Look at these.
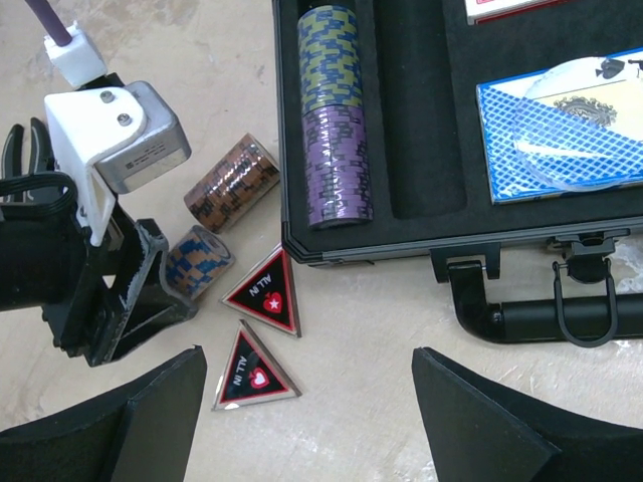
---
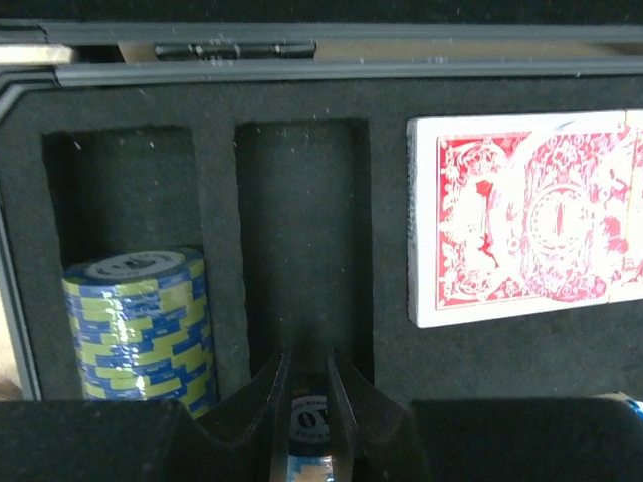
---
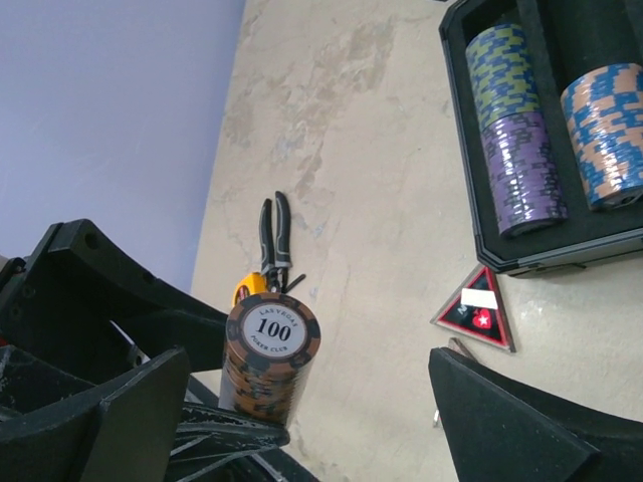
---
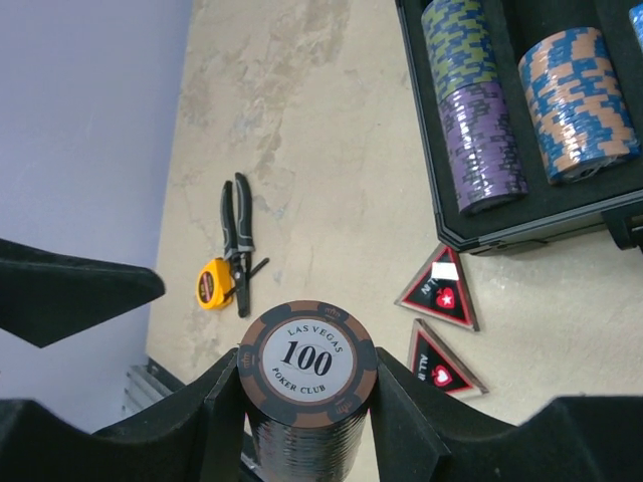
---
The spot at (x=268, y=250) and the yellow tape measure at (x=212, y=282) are 97 mm apart.
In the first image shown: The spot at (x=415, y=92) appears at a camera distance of 278 mm.
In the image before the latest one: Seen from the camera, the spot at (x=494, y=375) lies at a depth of 108 mm.
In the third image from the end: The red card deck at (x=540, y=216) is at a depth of 137 mm.
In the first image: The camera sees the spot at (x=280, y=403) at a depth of 308 mm.
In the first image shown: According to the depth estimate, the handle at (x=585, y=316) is 234 mm from the camera.
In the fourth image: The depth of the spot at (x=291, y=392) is 114 mm.
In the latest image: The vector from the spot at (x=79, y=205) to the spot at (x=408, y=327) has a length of 551 mm.
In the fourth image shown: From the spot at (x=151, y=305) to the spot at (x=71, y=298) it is 579 mm.
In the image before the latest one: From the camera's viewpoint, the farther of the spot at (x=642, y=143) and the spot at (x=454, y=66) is the spot at (x=454, y=66).
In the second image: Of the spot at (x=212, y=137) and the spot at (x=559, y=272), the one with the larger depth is the spot at (x=559, y=272).
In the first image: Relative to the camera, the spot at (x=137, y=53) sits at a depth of 407 mm.
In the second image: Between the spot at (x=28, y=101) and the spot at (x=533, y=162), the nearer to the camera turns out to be the spot at (x=28, y=101).
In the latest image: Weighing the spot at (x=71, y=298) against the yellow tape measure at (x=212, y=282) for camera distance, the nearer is the spot at (x=71, y=298).
